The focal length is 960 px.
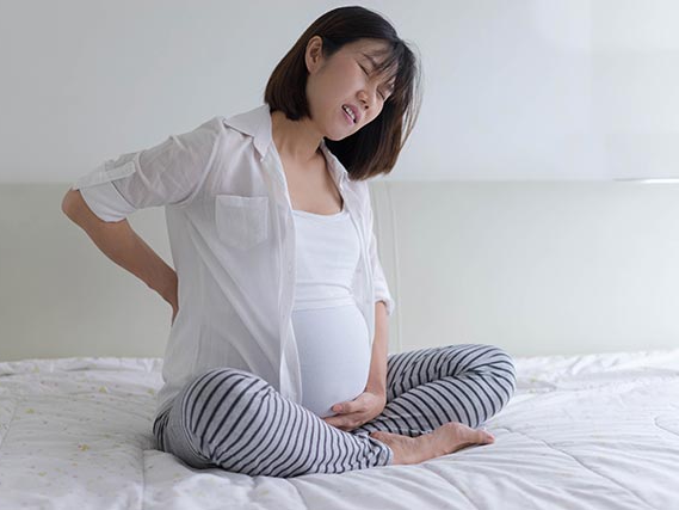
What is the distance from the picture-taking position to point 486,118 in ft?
7.19

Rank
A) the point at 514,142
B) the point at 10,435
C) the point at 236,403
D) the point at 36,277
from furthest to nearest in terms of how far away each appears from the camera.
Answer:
the point at 514,142 → the point at 36,277 → the point at 10,435 → the point at 236,403

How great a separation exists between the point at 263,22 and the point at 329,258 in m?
0.86

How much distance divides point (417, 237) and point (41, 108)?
81cm

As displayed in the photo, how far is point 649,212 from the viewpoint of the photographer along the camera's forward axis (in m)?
2.09

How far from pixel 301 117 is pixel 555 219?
83 cm

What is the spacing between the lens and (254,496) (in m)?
1.01

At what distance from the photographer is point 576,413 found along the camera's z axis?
1.44 meters

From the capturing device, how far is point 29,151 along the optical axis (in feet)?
6.46

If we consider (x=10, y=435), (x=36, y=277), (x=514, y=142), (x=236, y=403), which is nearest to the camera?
(x=236, y=403)

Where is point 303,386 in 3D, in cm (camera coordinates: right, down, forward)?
(-5, 18, 129)

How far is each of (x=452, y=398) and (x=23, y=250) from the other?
930 millimetres

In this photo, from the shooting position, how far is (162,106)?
2.03 metres

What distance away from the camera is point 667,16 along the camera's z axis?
2269 millimetres

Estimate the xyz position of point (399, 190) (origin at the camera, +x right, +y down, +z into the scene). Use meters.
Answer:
(0.12, -0.13, 2.02)

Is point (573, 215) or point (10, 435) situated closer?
point (10, 435)

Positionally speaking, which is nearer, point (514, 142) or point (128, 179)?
point (128, 179)

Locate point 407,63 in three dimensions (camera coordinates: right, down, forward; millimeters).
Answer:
(98, -276, 1392)

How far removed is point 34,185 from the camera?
1.89 m

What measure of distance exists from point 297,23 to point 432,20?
0.31 metres

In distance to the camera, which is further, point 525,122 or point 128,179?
point 525,122

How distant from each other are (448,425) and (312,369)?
7.7 inches

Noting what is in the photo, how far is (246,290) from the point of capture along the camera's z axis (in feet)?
4.23
